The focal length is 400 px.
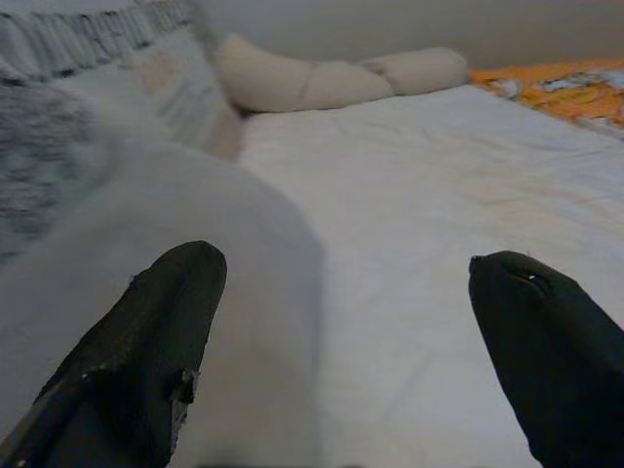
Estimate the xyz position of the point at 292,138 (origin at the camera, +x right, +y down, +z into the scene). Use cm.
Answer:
(-6.3, -22.3, 91.3)

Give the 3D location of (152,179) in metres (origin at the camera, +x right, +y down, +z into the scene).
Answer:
(-0.131, -0.044, 0.307)

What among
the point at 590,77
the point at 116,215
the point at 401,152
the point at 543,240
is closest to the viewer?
the point at 116,215

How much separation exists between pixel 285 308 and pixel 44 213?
0.21 metres

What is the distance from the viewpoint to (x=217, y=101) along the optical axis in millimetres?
904

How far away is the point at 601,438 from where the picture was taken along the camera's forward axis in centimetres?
6.1

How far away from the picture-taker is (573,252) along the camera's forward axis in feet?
1.61

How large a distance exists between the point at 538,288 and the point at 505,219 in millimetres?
535

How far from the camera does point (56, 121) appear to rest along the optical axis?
1.189ft

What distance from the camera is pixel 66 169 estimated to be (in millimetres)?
356

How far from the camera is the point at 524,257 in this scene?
0.09 metres

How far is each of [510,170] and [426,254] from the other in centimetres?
31.0

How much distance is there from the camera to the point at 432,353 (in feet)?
1.23

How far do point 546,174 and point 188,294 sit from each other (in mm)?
733

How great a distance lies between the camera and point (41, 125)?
344mm

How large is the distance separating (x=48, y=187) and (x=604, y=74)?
53.39 inches

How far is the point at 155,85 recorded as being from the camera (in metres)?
0.61

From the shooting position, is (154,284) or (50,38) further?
(50,38)

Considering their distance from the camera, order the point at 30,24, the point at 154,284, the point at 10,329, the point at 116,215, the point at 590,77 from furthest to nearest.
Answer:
the point at 590,77 → the point at 30,24 → the point at 116,215 → the point at 10,329 → the point at 154,284

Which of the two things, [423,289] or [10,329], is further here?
[423,289]

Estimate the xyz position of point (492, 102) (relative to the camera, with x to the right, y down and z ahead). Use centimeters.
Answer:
(43.8, -34.0, 101.1)

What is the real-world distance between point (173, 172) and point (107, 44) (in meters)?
0.32

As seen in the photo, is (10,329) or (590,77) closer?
(10,329)
